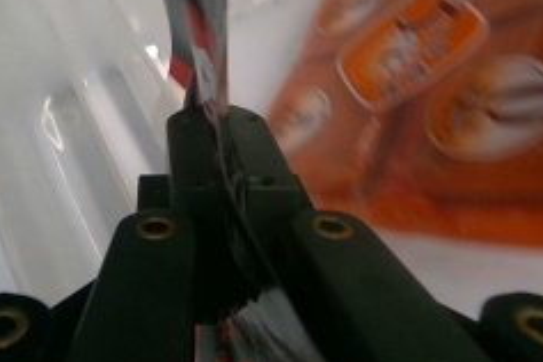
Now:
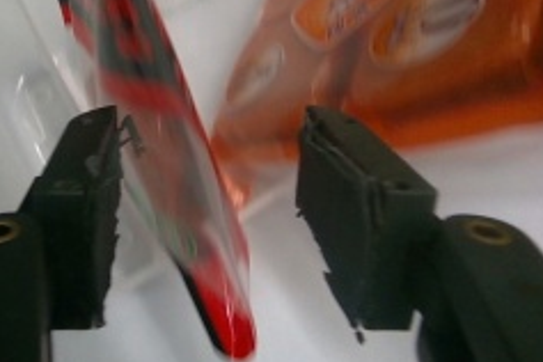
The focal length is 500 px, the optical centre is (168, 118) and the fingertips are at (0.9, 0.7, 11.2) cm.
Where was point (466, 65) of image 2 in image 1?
out of view
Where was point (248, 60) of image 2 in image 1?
[286, 102]
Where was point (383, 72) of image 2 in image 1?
[443, 156]
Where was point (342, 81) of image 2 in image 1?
[394, 153]
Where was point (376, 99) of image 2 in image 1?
[435, 186]
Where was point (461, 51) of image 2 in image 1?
[537, 158]
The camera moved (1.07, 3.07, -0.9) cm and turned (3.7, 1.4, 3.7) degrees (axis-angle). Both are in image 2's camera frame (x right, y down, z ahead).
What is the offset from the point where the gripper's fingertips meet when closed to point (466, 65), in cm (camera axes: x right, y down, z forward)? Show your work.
Same point in image 1: out of view, so can't triangulate
Estimated depth ≈ 13.4 cm
Right of the camera = (x - centre x) * depth / focal length = (466 - 168) * 13.4 / 500 = 8.0 cm
Down from the camera = (y - centre y) * depth / focal length = (65 - 118) * 13.4 / 500 = -1.4 cm
From the fingertips = (right, down, depth) - fingertips = (8.0, -1.4, 13.4) - (0.9, 0.7, 11.2) = (7.1, -2.1, 2.2) cm
Between the fingers? no
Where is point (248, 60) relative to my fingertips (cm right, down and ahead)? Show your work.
Same point in image 1: (286, 102)
Lens distortion: small
Without the rotation = (286, 102) rotated by (-3.7, -1.4, -3.7) degrees = (273, 127)
Disparity in y = 127 - 60 = 67 px
Pixels from centre = 127 - 118 = 9 px
Depth = (focal length * move down - pixels from centre * move ahead) / disparity = (500 * 3.07 - 9 * (-0.9)) / 67 = (1535 - (-8.1)) / 67 = 1543.1 / 67 = 23.0 cm
Right of the camera = (x - centre x) * depth / focal length = (248 - 168) * 23.0 / 500 = 3.7 cm
Down from the camera = (y - centre y) * depth / focal length = (60 - 118) * 23.0 / 500 = -2.7 cm
From the fingertips = (right, down, depth) - fingertips = (3.7, -2.7, 23.0) - (0.9, 0.7, 11.2) = (2.8, -3.4, 11.8) cm
Between the fingers? no
